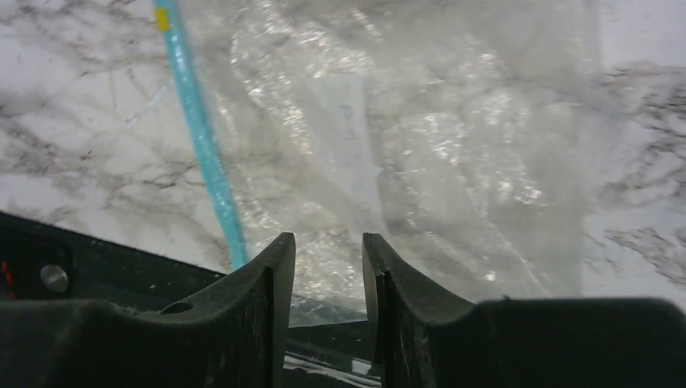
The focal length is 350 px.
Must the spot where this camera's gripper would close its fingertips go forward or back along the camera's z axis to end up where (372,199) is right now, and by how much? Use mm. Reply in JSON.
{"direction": "forward", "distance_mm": 110}

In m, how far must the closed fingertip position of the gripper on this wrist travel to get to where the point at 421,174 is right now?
0.120

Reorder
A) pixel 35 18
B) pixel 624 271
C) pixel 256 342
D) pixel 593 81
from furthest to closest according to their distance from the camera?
pixel 35 18 > pixel 624 271 > pixel 593 81 > pixel 256 342

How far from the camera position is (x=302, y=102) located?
0.246 metres

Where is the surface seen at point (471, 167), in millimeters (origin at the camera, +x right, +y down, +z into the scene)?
(86, -20, 239)

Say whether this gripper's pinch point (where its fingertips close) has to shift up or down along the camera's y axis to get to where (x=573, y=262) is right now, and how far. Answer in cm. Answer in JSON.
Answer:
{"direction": "down", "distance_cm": 2.8}

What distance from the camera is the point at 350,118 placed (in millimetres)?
244

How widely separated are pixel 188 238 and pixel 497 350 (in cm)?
30.8

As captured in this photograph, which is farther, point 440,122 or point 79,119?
point 79,119

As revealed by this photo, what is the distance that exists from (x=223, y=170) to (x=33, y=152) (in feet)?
0.592

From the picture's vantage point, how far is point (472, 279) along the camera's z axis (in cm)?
26.4

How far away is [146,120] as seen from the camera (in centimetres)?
27.3

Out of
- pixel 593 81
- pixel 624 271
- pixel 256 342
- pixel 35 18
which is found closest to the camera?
pixel 256 342

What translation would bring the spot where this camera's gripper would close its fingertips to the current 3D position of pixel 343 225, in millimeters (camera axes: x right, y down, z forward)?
(5, 4, 120)

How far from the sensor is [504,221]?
246mm

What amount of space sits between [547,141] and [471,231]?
78 millimetres

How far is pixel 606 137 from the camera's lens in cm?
21.9

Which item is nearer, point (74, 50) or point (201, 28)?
point (201, 28)

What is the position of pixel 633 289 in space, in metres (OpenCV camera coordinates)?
(0.203, 0.066, 0.244)

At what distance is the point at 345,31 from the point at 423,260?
17.2 cm

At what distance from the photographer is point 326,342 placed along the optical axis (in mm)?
306

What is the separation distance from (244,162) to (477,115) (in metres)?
0.171

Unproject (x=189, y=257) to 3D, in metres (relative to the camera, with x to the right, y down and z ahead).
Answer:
(-0.137, 0.053, 0.306)

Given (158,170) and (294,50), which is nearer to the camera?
(294,50)

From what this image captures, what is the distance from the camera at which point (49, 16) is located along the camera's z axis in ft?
0.856

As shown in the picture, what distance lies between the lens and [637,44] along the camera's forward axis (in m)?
0.201

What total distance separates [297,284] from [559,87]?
23.6 centimetres
